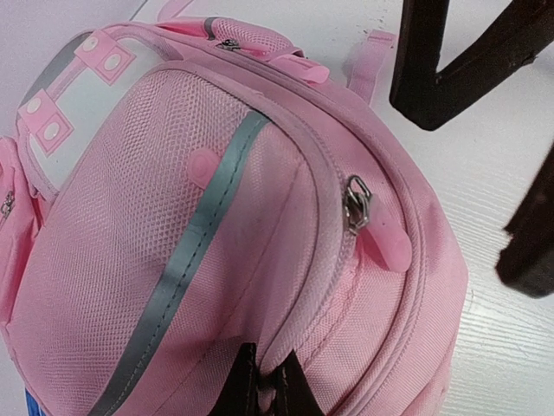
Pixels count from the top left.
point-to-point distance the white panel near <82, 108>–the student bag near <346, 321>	19 cm
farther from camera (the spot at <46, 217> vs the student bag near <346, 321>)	The spot at <46, 217>
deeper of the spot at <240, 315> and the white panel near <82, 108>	The white panel near <82, 108>
